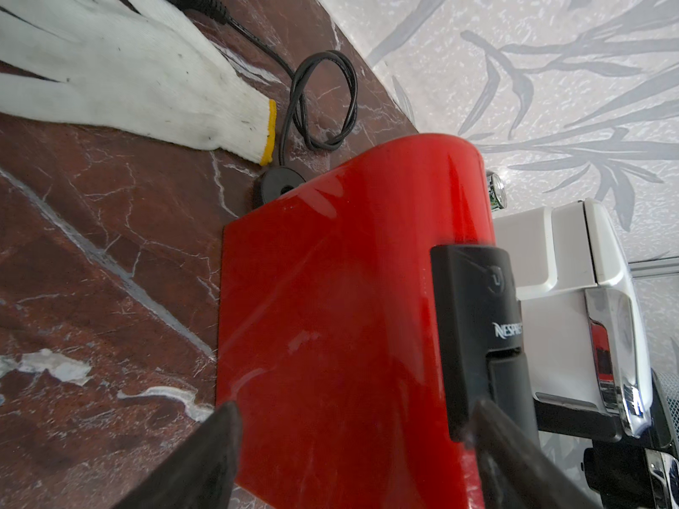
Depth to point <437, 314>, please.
114 mm.
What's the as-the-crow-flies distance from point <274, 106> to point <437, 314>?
270 mm.
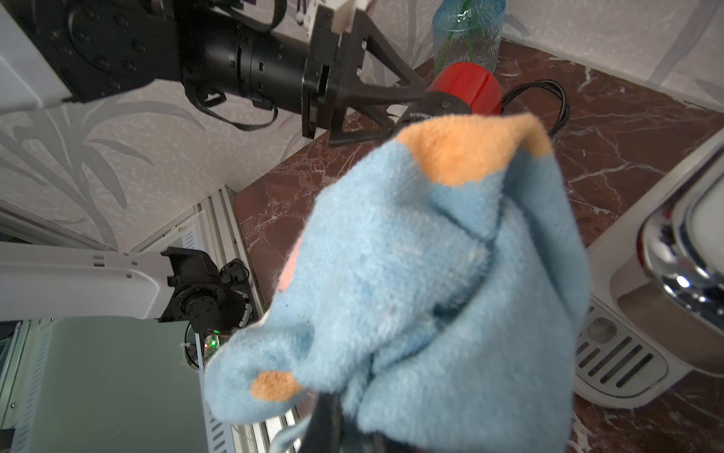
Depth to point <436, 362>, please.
61 mm.
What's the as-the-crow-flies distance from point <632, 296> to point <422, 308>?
182 mm.
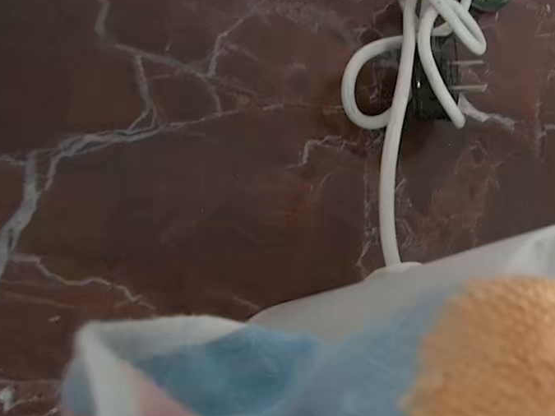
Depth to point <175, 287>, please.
273 mm.
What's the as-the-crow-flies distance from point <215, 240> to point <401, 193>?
109 mm.
